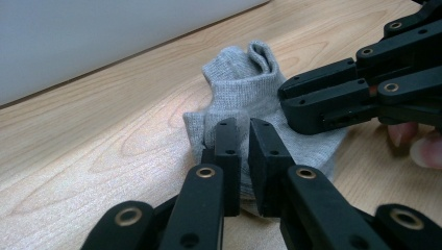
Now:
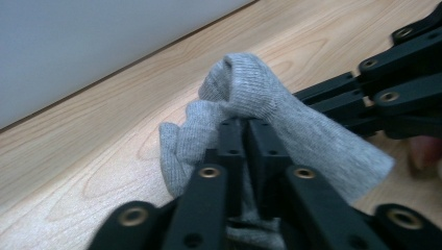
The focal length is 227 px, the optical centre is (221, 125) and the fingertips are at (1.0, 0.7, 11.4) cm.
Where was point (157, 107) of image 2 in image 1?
[184, 85]
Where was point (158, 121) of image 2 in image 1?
[185, 97]
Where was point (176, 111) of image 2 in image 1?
[201, 90]
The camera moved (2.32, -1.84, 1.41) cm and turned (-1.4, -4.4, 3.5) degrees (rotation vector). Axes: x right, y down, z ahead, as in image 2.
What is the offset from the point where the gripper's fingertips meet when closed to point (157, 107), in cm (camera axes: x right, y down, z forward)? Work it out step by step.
In image 1: (184, 85)
Lens distortion: small
Corrected for the turn = (184, 85) rotated by (1.4, 4.4, -3.5) degrees = (199, 81)
Disparity in x = 199 − 157 = 42 px
Pixels from centre = 199 − 221 = -22 px
Depth = (focal length × move right − pixels from centre × move ahead) / disparity = (227 × 2.32 − (-22) × 1.41) / 42 = (526.64 − (-31.02)) / 42 = 557.66 / 42 = 13.3 cm
Right of the camera = (x − centre x) × depth / focal length = (157 − 221) × 13.3 / 227 = -3.7 cm
Down from the camera = (y − centre y) × depth / focal length = (107 − 125) × 13.3 / 227 = -1.1 cm
From the fingertips = (right, down, depth) − fingertips = (-3.7, -1.1, 13.3) − (1.0, 0.7, 11.4) = (-4.7, -1.8, 1.9) cm
If I closed now, would that point be between the fingertips? no
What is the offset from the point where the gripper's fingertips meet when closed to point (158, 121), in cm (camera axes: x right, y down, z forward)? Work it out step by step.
In image 1: (185, 97)
Lens distortion: small
Corrected for the turn = (185, 97) rotated by (1.4, 4.4, -3.5) degrees = (201, 93)
Disparity in x = 201 − 158 = 43 px
Pixels from centre = 201 − 221 = -20 px
Depth = (focal length × move right − pixels from centre × move ahead) / disparity = (227 × 2.32 − (-20) × 1.41) / 43 = (526.64 − (-28.2)) / 43 = 554.84 / 43 = 12.9 cm
Right of the camera = (x − centre x) × depth / focal length = (158 − 221) × 12.9 / 227 = -3.6 cm
Down from the camera = (y − centre y) × depth / focal length = (121 − 125) × 12.9 / 227 = -0.2 cm
From the fingertips = (right, down, depth) − fingertips = (-3.6, -0.2, 12.9) − (1.0, 0.7, 11.4) = (-4.6, -0.9, 1.5) cm
If I closed now, would that point be between the fingertips? no
